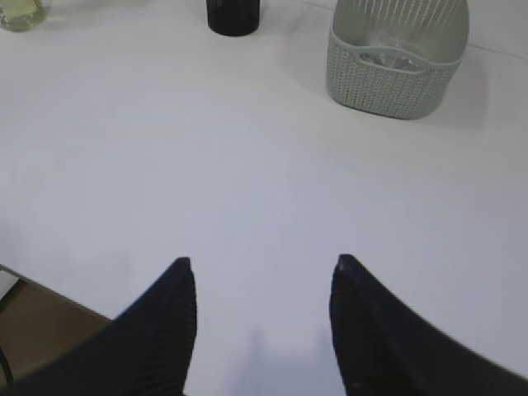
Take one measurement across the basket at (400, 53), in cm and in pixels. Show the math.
Physical size: about 14.4 cm
Opposite edges: (327, 59), (460, 59)
Size in pixels = 460 - 327 = 133 px
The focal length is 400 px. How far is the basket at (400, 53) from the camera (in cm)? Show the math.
Depth = focal length * physical size / size in pixels = 400 * 14.4 / 133 = 43.3 cm
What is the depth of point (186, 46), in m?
0.579
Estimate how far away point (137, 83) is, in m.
0.521
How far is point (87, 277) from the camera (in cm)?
35.3
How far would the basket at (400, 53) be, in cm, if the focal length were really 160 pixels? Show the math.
Depth = focal length * physical size / size in pixels = 160 * 14.4 / 133 = 17.3 cm
